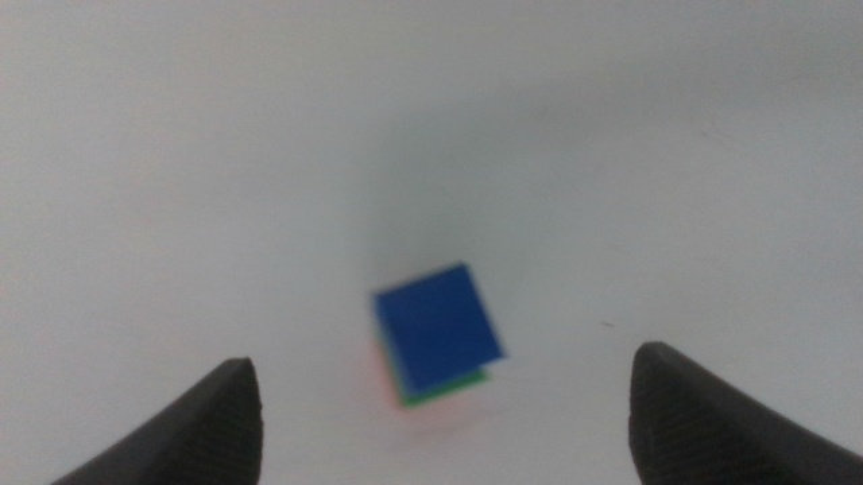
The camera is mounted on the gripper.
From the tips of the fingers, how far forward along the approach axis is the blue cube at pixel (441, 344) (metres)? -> 0.138 m
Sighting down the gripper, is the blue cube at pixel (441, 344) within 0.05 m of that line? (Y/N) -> N
